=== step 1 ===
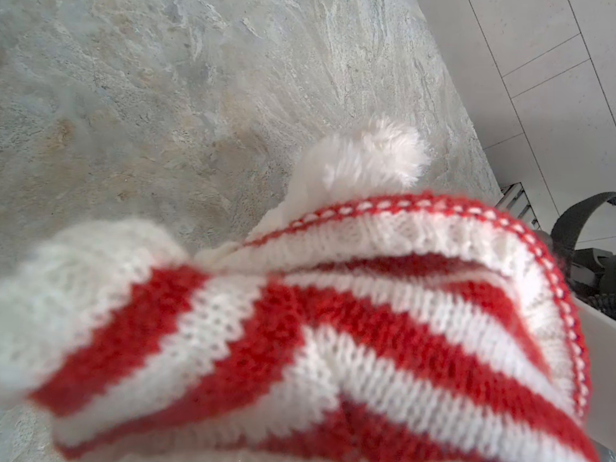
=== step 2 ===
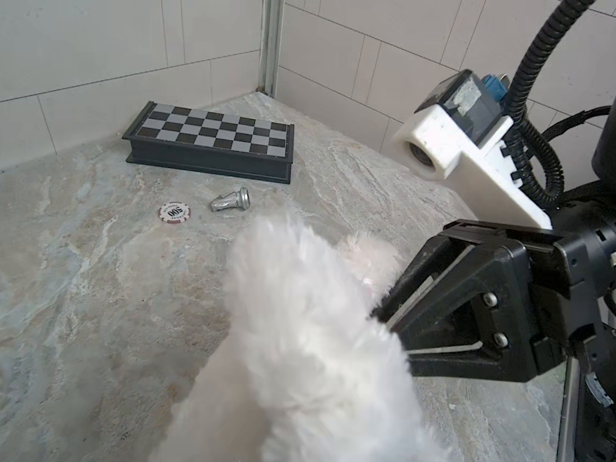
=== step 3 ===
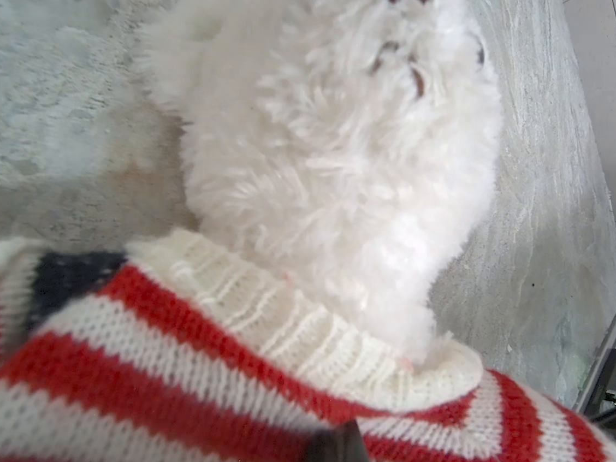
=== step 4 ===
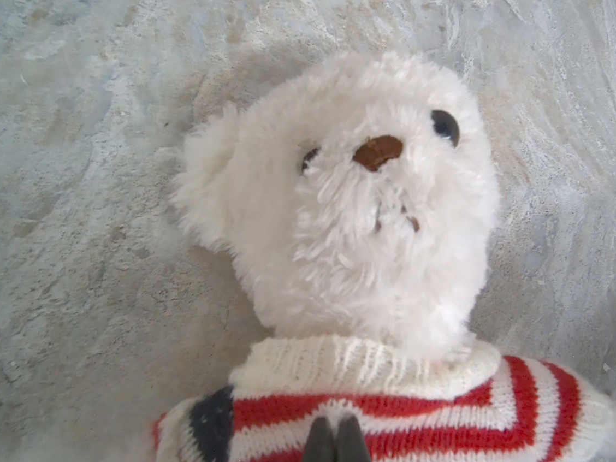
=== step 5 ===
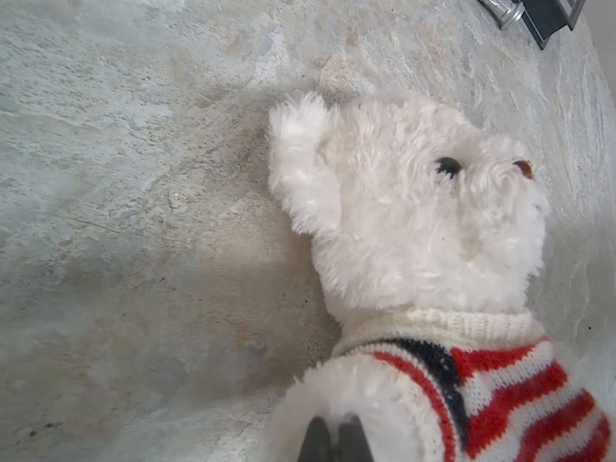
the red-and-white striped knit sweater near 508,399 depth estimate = 5 inches
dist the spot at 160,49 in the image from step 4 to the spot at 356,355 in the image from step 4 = 7 inches
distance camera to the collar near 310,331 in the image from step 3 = 3 inches
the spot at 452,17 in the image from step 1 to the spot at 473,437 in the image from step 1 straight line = 28 inches
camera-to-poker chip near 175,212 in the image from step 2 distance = 20 inches
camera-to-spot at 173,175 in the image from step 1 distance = 13 inches
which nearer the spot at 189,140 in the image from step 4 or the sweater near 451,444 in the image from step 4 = the sweater near 451,444 in the image from step 4
